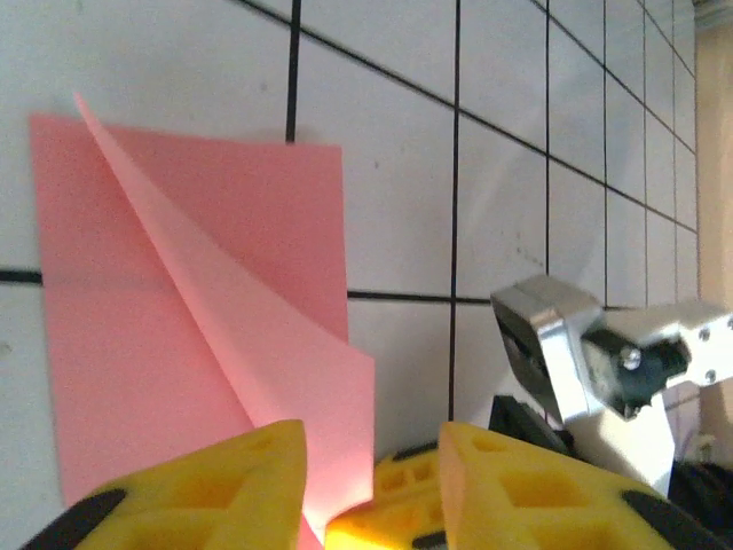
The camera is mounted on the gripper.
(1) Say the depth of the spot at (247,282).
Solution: About 156mm
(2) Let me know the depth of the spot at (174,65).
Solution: About 140mm
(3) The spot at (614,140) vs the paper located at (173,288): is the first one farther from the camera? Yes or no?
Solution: Yes
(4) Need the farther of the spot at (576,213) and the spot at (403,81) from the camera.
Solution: The spot at (576,213)
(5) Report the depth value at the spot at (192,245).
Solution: About 143mm
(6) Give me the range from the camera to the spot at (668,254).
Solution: About 480mm
